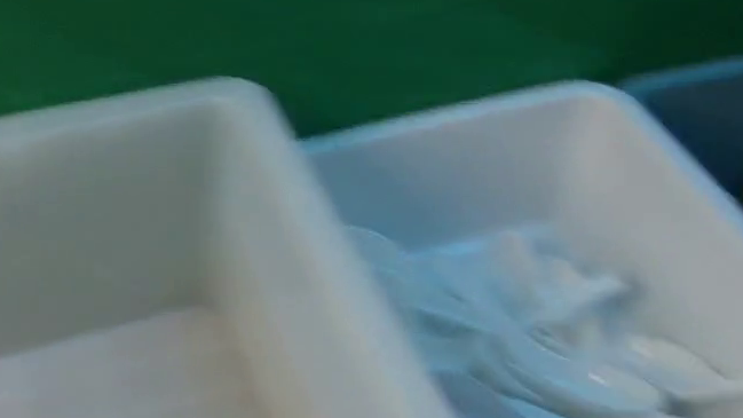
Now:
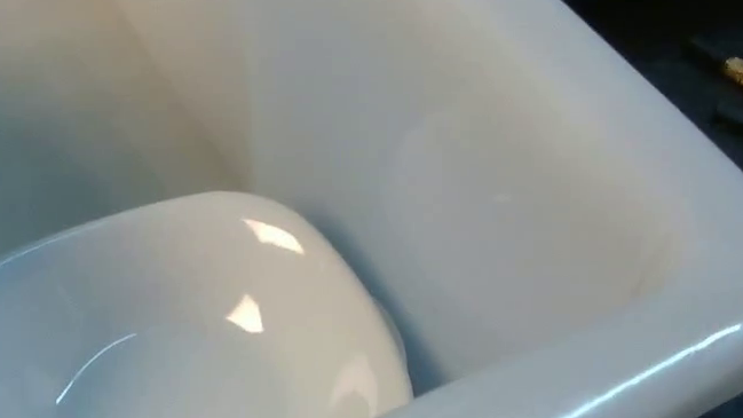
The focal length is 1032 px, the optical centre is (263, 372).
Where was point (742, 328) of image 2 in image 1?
out of view
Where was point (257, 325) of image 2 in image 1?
out of view
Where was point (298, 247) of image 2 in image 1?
out of view
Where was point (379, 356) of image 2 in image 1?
out of view
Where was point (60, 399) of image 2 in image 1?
out of view
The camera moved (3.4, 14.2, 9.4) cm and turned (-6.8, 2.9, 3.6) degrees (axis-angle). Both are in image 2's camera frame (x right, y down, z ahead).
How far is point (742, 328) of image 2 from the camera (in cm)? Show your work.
In image 1: out of view, so can't triangulate
Estimated depth: about 18.7 cm
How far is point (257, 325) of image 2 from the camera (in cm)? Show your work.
In image 1: out of view, so can't triangulate
Estimated depth: about 31.8 cm
